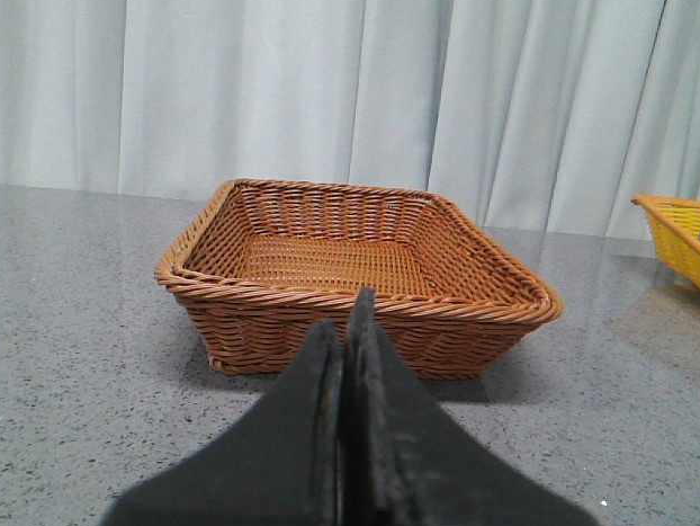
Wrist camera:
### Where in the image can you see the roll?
roll not found

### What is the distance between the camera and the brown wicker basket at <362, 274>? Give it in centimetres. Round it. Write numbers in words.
fifty-one centimetres

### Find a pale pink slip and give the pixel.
not in view

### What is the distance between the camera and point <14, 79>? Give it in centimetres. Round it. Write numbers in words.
seventy-one centimetres

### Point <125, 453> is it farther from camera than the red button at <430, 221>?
not found

